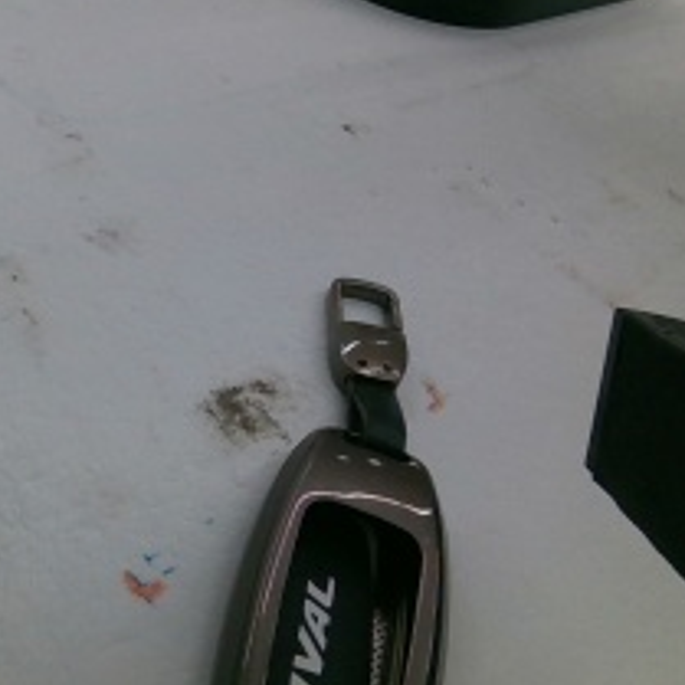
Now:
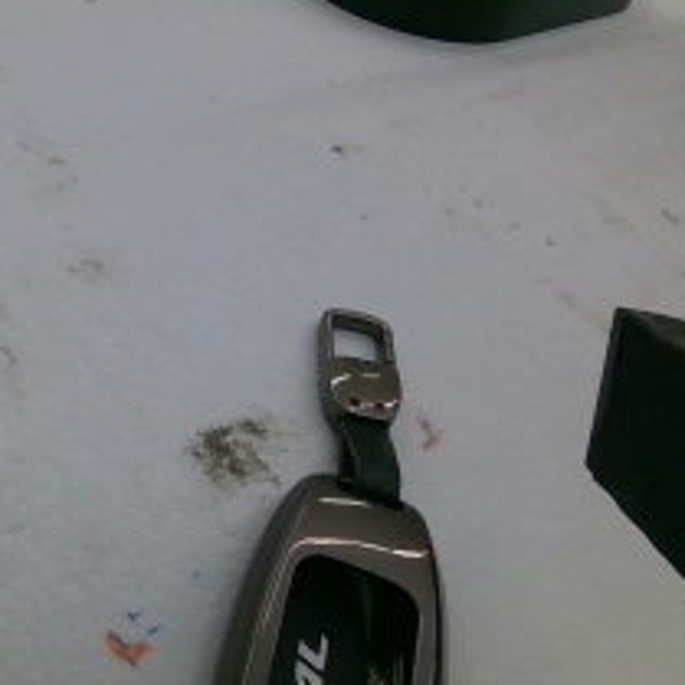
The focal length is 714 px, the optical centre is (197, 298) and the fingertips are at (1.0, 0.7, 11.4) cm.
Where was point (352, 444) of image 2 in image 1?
[360, 402]
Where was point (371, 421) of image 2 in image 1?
[379, 381]
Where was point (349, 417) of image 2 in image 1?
[356, 378]
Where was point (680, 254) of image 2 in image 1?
[683, 231]
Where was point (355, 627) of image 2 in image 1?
[361, 570]
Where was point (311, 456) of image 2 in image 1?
[320, 414]
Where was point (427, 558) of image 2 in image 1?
[431, 509]
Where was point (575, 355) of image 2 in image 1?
[579, 326]
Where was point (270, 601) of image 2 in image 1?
[279, 545]
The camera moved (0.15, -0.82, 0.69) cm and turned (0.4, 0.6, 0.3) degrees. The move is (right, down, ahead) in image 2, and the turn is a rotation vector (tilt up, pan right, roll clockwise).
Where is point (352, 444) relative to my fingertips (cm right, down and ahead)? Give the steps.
Match in image 1: (360, 402)
Lens distortion: small
Corrected for the turn = (360, 402) rotated by (-0.4, -0.6, -0.3) degrees = (353, 406)
Disparity in y = 406 - 444 = -38 px
Pixels from centre = 406 - 298 = 108 px
Depth = (focal length * move down - pixels from centre * move ahead) / disparity = (714 * (-0.82) - 108 * 0.69) / (-38) = (-585.48 - 74.52) / (-38) = -660 / (-38) = 17.4 cm
Right of the camera = (x - centre x) * depth / focal length = (352 - 197) * 17.4 / 714 = 3.8 cm
Down from the camera = (y - centre y) * depth / focal length = (444 - 298) * 17.4 / 714 = 3.6 cm
Offset = (right, down, depth) - fingertips = (3.8, 3.6, 17.4) - (1.0, 0.7, 11.4) = (2.8, 2.9, 6.0) cm
Between the fingers? no
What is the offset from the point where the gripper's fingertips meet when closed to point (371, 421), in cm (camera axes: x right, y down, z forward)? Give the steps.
Match in image 1: (379, 381)
Lens distortion: small
Corrected for the turn = (379, 381) rotated by (-0.4, -0.6, -0.3) degrees = (372, 385)
Disparity in y = 385 - 421 = -36 px
Pixels from centre = 385 - 298 = 87 px
Depth = (focal length * move down - pixels from centre * move ahead) / disparity = (714 * (-0.82) - 87 * 0.69) / (-36) = (-585.48 - 60.03) / (-36) = -645.51 / (-36) = 17.9 cm
Right of the camera = (x - centre x) * depth / focal length = (371 - 197) * 17.9 / 714 = 4.4 cm
Down from the camera = (y - centre y) * depth / focal length = (421 - 298) * 17.9 / 714 = 3.1 cm
Offset = (right, down, depth) - fingertips = (4.4, 3.1, 17.9) - (1.0, 0.7, 11.4) = (3.4, 2.4, 6.5) cm
Between the fingers? no
